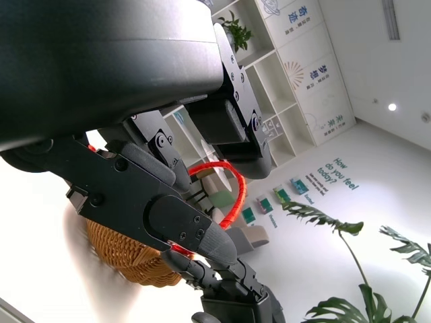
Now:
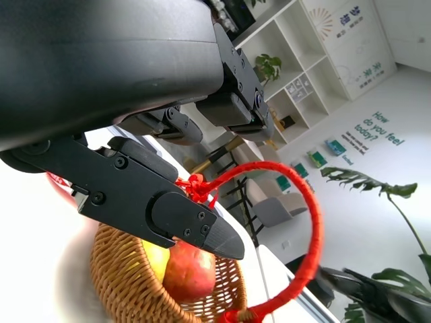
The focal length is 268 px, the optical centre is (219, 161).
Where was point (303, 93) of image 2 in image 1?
[274, 133]
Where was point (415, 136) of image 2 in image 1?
[367, 183]
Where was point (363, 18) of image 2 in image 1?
[329, 76]
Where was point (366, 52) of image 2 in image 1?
[331, 105]
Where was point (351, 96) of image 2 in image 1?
[316, 142]
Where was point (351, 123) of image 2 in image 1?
[315, 166]
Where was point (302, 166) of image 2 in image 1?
[268, 201]
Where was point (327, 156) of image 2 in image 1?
[291, 194]
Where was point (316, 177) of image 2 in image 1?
[279, 212]
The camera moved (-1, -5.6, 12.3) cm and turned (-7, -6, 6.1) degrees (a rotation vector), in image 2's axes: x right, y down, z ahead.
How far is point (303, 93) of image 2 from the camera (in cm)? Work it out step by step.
Match in image 1: (274, 133)
Lens distortion: small
Corrected for the turn = (274, 133) rotated by (7, 6, -6.1) degrees = (300, 91)
Shift in x = 300 - 303 = -3 px, too small to triangulate
Depth by eye ~ 380.2 cm
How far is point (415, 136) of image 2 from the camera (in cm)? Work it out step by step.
Match in image 1: (367, 183)
Lens distortion: small
Corrected for the turn = (367, 183) rotated by (7, 6, -6.1) degrees = (406, 132)
Shift in x = 406 - 415 = -9 px, too small to triangulate
Depth by eye ~ 277.3 cm
